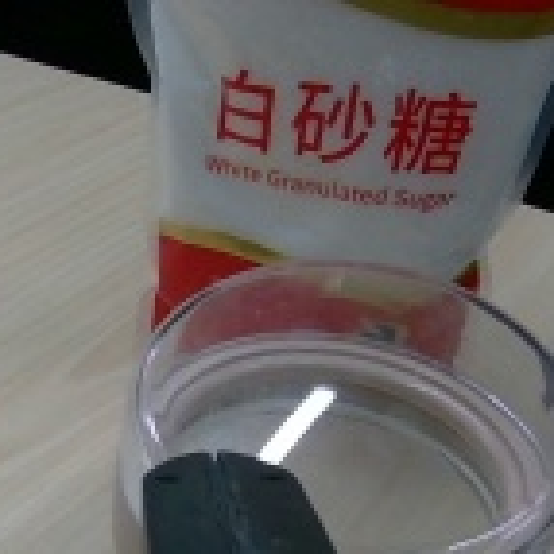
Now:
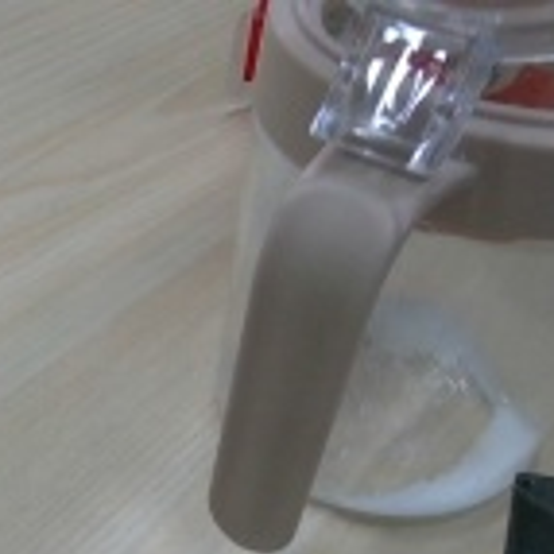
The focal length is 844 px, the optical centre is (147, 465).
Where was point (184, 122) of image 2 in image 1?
[95, 387]
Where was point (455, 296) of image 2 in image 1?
out of view
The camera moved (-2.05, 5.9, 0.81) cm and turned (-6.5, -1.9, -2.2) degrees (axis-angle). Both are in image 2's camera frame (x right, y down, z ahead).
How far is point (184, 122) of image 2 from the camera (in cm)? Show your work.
Match in image 1: (95, 387)
Lens distortion: small
Corrected for the turn = (95, 387) rotated by (6.5, 1.9, 2.2) degrees = (127, 288)
Parallax in y = 288 - 122 = 166 px
Pixels from centre = 288 - 465 = -177 px
Depth = (focal length * move down - pixels from centre * move ahead) / parallax = (844 * 5.9 - (-177) * 0.81) / 166 = (4979.6 - (-143.37)) / 166 = 5122.97 / 166 = 30.9 cm
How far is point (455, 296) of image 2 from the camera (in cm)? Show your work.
Match in image 1: out of view, so can't triangulate
Estimated depth ~ 15.1 cm
